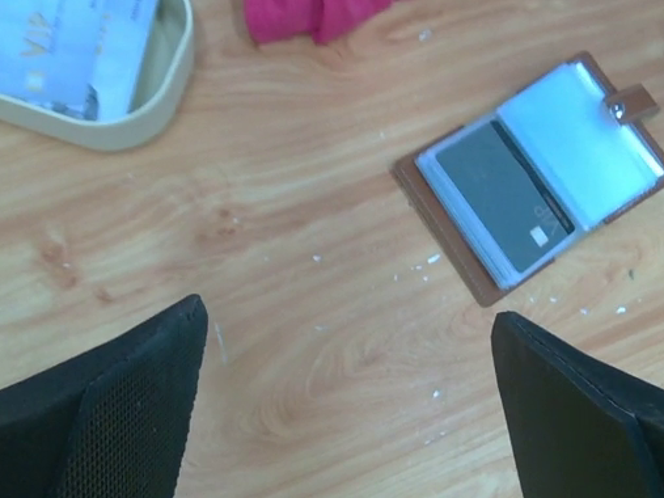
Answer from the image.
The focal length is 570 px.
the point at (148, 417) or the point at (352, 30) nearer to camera The point at (148, 417)
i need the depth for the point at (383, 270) ~332 mm
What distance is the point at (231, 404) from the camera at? ~302 mm
